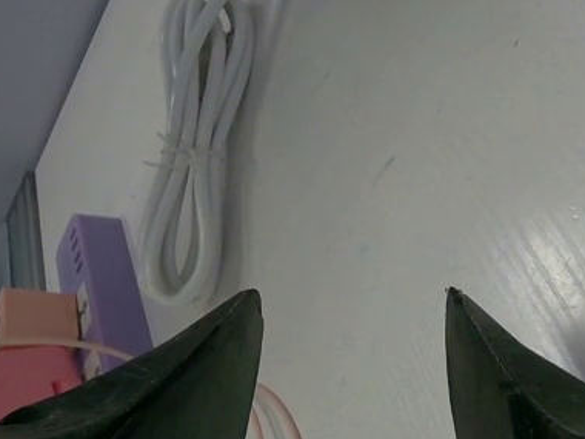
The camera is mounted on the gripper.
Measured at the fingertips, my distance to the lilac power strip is 30.1 cm.
